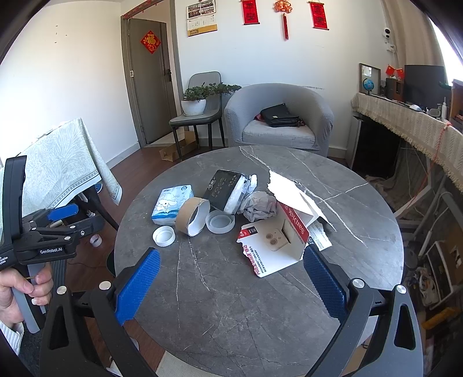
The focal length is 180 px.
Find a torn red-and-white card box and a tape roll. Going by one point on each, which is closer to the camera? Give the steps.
Torn red-and-white card box: at (274, 242), depth ≈ 20.6 cm
Tape roll: at (190, 224), depth ≈ 22.8 cm
Comparison: 20.6 < 22.8
Answer: torn red-and-white card box
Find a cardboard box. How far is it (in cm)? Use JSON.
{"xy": [169, 153], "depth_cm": 182.4}
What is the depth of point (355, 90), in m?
1.107
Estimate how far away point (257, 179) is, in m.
0.333
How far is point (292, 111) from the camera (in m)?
1.285
